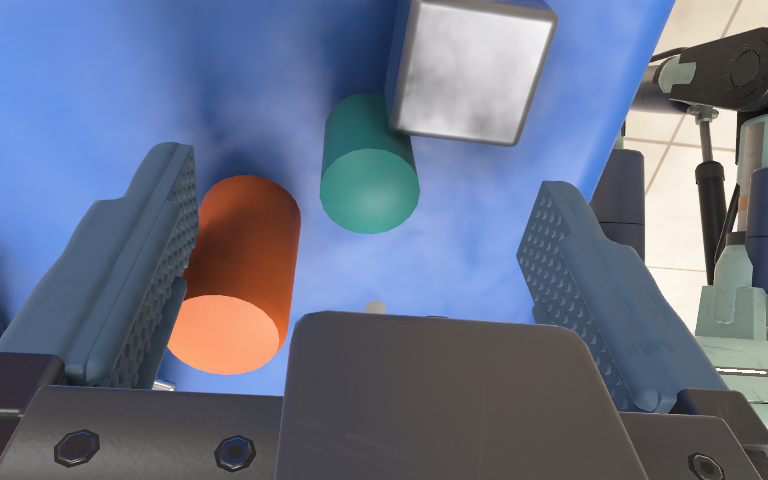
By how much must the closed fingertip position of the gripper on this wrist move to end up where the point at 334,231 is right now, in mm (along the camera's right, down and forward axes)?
(-14, 7, 49)

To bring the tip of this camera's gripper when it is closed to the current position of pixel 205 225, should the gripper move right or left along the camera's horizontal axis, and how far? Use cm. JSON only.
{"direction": "left", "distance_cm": 5.1}

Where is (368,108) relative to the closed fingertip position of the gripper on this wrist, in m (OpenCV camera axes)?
(0.000, -0.029, 0.008)

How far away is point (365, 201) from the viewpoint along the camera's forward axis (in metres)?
0.149

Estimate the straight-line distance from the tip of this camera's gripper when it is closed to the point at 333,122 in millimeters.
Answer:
30

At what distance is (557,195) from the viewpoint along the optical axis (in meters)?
0.149

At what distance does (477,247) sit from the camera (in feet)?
0.706

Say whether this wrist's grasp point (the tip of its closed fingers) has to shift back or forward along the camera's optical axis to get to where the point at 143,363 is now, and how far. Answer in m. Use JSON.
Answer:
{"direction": "back", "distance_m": 0.045}

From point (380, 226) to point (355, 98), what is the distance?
0.045m

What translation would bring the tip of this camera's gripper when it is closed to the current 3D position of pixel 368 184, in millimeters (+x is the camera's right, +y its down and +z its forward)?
(0, -5, -11)

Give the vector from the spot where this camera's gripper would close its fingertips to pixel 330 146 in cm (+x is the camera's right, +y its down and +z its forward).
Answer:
(-1.1, -1.7, -0.1)

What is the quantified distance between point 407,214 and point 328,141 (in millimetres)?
32

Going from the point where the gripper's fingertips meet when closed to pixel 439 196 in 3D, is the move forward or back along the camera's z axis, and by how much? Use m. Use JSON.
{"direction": "forward", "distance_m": 0.042}

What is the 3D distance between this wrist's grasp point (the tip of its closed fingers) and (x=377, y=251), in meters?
0.058

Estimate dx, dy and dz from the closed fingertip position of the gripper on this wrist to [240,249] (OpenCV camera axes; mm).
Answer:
(-37, 13, 1)

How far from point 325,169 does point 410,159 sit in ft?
0.078

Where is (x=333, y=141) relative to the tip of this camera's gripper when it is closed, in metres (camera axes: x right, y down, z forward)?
(-0.010, -0.018, 0.000)

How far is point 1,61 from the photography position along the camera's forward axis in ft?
0.538

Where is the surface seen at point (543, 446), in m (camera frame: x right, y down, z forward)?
(0.013, 0.017, 0.046)

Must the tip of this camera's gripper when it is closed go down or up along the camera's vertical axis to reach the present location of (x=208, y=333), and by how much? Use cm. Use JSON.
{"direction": "down", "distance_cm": 3.6}
